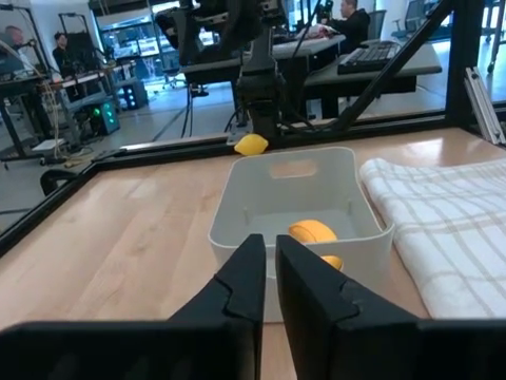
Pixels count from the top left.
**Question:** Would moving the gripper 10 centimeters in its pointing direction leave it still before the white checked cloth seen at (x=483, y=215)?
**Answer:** yes

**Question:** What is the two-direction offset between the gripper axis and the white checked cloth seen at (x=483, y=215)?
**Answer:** 22.8 centimeters right, then 8.0 centimeters down

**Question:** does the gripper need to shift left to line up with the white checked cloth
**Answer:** no

